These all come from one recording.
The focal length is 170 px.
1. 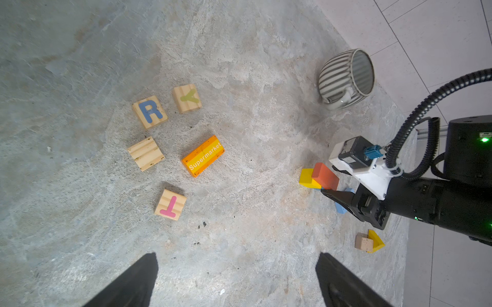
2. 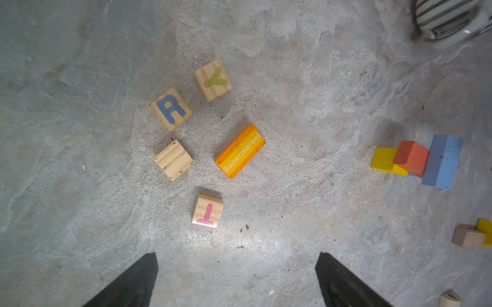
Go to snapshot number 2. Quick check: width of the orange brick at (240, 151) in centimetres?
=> ~2.8 cm
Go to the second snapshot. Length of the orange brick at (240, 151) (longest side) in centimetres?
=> ~5.8 cm
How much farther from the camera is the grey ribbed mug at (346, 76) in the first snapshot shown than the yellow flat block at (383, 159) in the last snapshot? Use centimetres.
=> 7.8 cm
